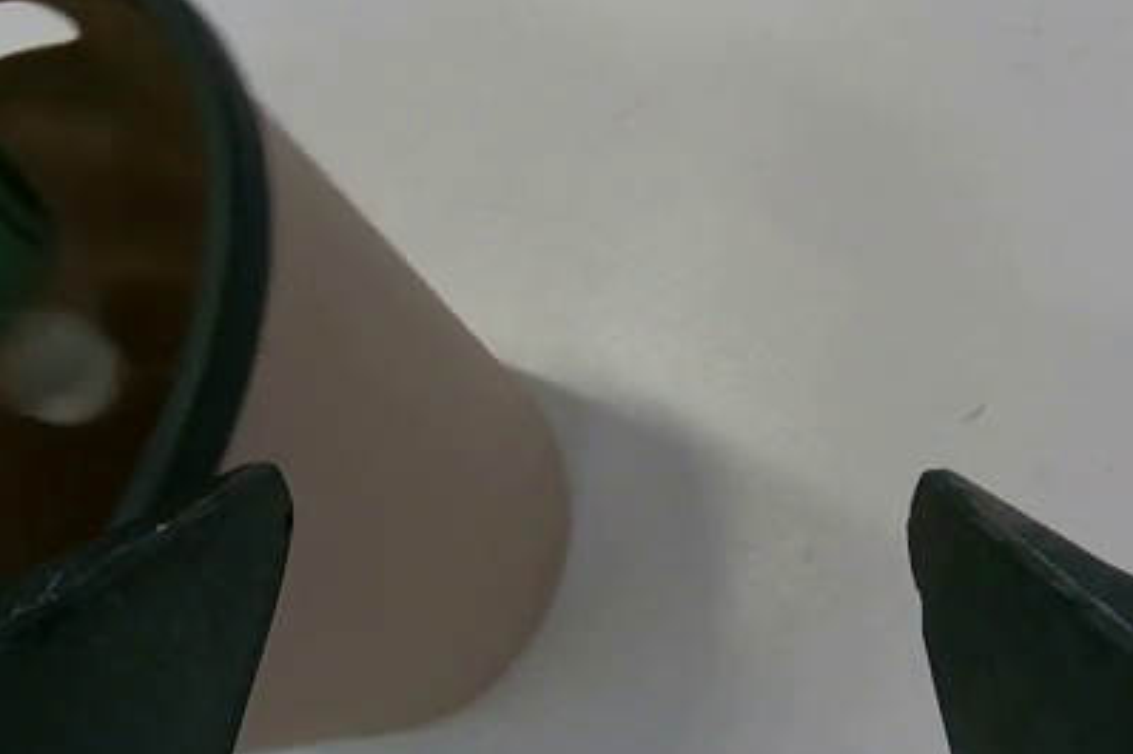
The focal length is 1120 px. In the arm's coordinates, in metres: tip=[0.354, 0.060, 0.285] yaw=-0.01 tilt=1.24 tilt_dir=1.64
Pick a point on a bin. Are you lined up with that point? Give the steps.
Bin: pixel (385, 533)
Spot straight below the gripper: (793, 665)
Error right in the picture ≈ -0.087 m
Error up in the picture ≈ 0.021 m
Picture right, in the arm's axes = (cos(yaw), sin(yaw)) = (cos(-0.01), sin(-0.01)) = (1.000, -0.010)
Picture up, in the arm's axes = (-sin(yaw), cos(yaw)) = (0.010, 1.000)
Move = error right × picture right + error up × picture up = -0.087 × (1.000, -0.010) + 0.021 × (0.010, 1.000) = (-0.087, 0.022) m
New position = tip + move = (0.354, 0.060) + (-0.087, 0.022) = (0.267, 0.082) m
Length of the move = √((-0.087)² + 0.022²) = 0.090 m
Lined up (within 0.02 m)? 0.090 ≥ 0.02, so no
